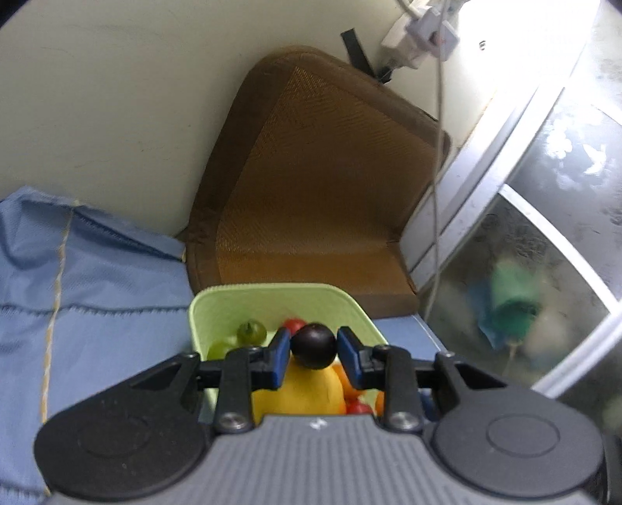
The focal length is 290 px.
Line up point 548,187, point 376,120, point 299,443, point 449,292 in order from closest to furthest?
point 299,443, point 376,120, point 548,187, point 449,292

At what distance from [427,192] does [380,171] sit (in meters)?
0.18

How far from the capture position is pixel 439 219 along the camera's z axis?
52.6 cm

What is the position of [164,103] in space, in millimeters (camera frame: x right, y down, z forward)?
(-152, -162, 223)

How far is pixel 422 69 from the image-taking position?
31.5cm

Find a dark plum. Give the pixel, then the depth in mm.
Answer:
(314, 345), 136 mm

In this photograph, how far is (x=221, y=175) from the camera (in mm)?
299

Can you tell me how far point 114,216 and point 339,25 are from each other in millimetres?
333

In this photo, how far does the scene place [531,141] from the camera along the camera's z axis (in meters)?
0.39

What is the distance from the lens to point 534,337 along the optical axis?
0.40 meters

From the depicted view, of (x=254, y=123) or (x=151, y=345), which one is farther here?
(x=254, y=123)

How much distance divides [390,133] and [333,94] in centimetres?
10.7

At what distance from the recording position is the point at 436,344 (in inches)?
15.98

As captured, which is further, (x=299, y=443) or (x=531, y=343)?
(x=531, y=343)

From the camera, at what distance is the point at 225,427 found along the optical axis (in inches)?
2.29

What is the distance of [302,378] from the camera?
0.543 ft

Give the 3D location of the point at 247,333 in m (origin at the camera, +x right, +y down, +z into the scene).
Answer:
(-0.061, 0.058, 0.243)

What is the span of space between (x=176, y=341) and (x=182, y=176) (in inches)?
7.15
